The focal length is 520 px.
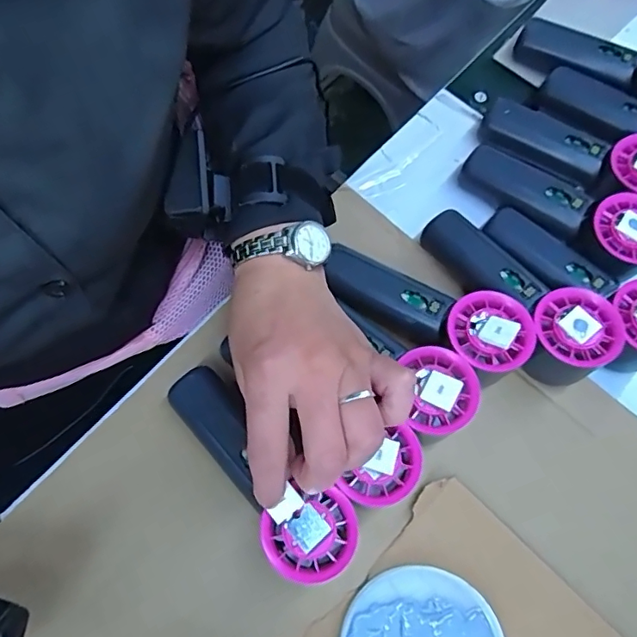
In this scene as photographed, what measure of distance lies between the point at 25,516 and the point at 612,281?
0.442 m

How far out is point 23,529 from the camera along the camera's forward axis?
1.115 ft

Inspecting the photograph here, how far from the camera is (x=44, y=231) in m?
0.218

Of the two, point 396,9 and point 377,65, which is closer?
point 396,9

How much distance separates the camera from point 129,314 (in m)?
0.363

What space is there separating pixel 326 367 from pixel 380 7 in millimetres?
625

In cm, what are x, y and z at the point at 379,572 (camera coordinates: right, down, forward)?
(3.8, 16.9, 34.7)

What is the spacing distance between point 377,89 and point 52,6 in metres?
0.786

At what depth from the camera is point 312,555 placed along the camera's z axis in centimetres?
30.3

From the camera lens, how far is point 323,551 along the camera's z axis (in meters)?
0.305

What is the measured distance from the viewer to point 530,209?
41.3cm

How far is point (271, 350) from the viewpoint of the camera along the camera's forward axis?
0.267 m

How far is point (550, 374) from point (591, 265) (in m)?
0.085

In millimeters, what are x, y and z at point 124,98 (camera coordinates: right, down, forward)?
(-82, -91, 215)

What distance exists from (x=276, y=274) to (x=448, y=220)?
166 millimetres

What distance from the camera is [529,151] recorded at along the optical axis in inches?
17.22

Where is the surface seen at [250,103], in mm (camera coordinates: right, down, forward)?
(-46, -139, 340)

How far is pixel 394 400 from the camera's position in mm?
277

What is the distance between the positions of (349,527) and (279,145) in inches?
9.36
